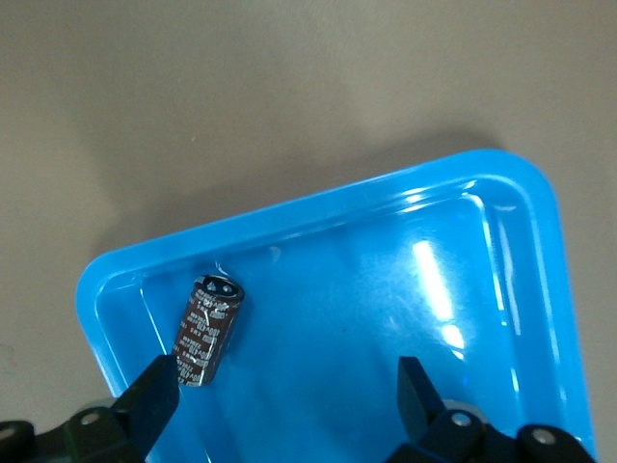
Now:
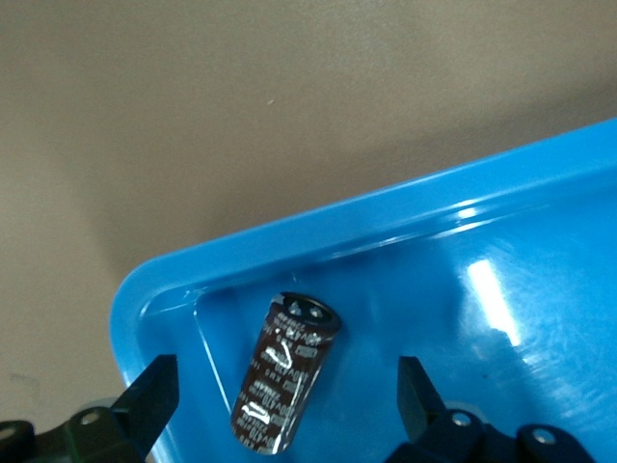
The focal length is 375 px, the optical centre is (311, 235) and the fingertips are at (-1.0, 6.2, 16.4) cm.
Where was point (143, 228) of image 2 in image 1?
[98, 227]
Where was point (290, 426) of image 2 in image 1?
[210, 366]
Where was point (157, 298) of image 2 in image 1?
[112, 280]
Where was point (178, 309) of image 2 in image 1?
[128, 287]
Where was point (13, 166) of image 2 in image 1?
out of view
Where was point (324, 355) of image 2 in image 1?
[232, 317]
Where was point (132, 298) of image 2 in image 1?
[93, 280]
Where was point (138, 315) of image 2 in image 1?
[97, 293]
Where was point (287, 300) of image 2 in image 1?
[206, 280]
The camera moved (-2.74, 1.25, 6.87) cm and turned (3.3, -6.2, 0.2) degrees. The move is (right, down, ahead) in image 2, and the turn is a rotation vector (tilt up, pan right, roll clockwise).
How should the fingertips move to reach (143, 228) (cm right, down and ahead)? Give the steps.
Same point in image 1: (98, 227)
Lens distortion: small
Without the rotation = (98, 227) rotated by (-3.3, 6.2, -0.2) degrees = (149, 249)
Disparity in y = 249 - 228 = 21 px
Pixels from centre = 249 - 235 = 14 px
Depth = (focal length · move down - pixels from centre · move ahead) / disparity = (375 · 1.25 - 14 · 6.87) / 21 = (468.75 - 96.18) / 21 = 372.57 / 21 = 17.7 cm
Right of the camera = (x - centre x) · depth / focal length = (143 - 311) · 17.7 / 375 = -7.9 cm
Down from the camera = (y - centre y) · depth / focal length = (228 - 235) · 17.7 / 375 = -0.3 cm
Offset = (right, down, depth) - fingertips = (-7.9, -0.3, 17.7) - (-1.0, 6.2, 16.4) = (-6.9, -6.5, 1.3) cm
Between the fingers? no
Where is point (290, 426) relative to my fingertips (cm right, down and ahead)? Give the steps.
Same point in image 1: (210, 366)
Lens distortion: small
Without the rotation = (210, 366) rotated by (-3.3, 6.2, -0.2) degrees = (251, 388)
Disparity in x = 251 - 290 = -39 px
Pixels from centre = 251 - 311 = -60 px
Depth = (focal length · move right - pixels from centre · move ahead) / disparity = (375 · (-2.74) - (-60) · 6.87) / (-39) = (-1027.5 - (-412.2)) / (-39) = -615.3 / (-39) = 15.8 cm
Right of the camera = (x - centre x) · depth / focal length = (290 - 311) · 15.8 / 375 = -0.9 cm
Down from the camera = (y - centre y) · depth / focal length = (426 - 235) · 15.8 / 375 = 8.0 cm
Offset = (right, down, depth) - fingertips = (-0.9, 8.0, 15.8) - (-1.0, 6.2, 16.4) = (0.1, 1.8, -0.6) cm
Between the fingers? no
